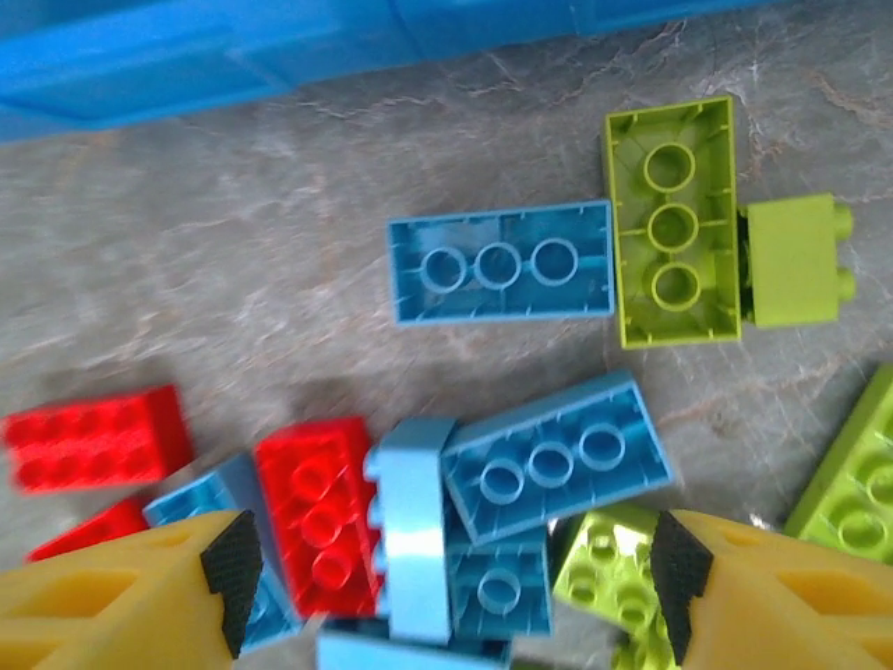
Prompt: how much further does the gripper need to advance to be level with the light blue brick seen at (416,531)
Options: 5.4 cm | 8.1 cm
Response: 5.4 cm

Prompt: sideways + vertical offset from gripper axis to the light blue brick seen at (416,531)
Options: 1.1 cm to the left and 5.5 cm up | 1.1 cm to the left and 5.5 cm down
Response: 1.1 cm to the left and 5.5 cm down

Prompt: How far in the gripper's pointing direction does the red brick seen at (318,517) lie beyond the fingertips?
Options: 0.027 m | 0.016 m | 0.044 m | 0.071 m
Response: 0.071 m

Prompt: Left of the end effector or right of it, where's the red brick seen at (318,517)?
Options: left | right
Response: left

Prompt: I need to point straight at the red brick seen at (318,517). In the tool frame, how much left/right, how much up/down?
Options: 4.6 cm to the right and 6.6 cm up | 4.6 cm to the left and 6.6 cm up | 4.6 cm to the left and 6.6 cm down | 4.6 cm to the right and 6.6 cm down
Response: 4.6 cm to the left and 6.6 cm down

